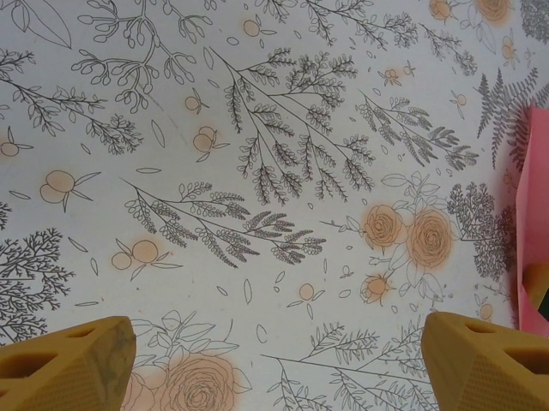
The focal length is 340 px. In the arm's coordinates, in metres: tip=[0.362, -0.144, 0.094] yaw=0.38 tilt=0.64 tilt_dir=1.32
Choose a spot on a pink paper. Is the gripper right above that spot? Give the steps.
Pink paper: at (533, 193)
Spot straight below the gripper: (211, 284)
Offset right in the picture ~ 0.250 m
Offset up in the picture ~ 0.050 m
Picture right, in the arm's axes = (cos(yaw), sin(yaw)) = (cos(0.38), sin(0.38)) = (0.929, 0.371)
Picture up, in the arm's axes = (-sin(yaw), cos(yaw)) = (-0.371, 0.929)
Move = offset right * picture right + offset up * picture up = 0.250 * (0.929, 0.371) + 0.050 * (-0.371, 0.929) = (0.214, 0.139) m
Target = tip + move = (0.362, -0.144) + (0.214, 0.139) = (0.576, -0.005) m
Distance to move = sqrt(0.214**2 + 0.139**2) = 0.255 m
Lined up (within 0.02 m)? 0.255 >= 0.02, so no
